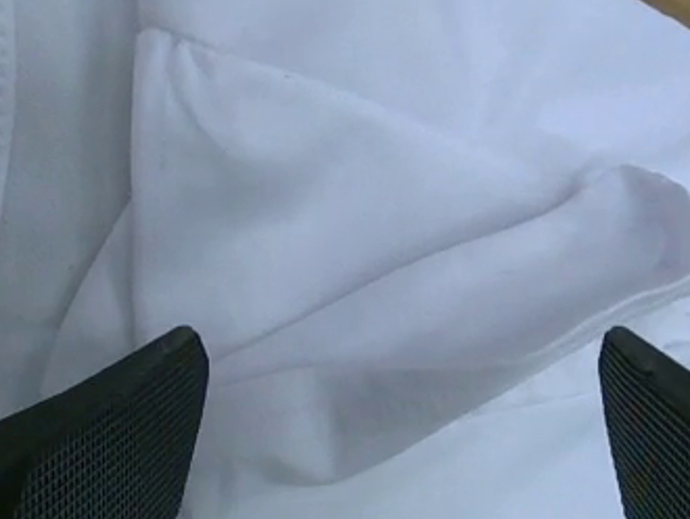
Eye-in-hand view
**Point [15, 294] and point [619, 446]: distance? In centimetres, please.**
12.0

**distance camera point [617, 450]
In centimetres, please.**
13.3

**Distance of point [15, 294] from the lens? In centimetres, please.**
17.1

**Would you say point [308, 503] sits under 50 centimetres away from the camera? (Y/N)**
Y

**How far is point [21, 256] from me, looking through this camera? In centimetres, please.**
17.1

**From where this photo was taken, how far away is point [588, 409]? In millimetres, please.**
265

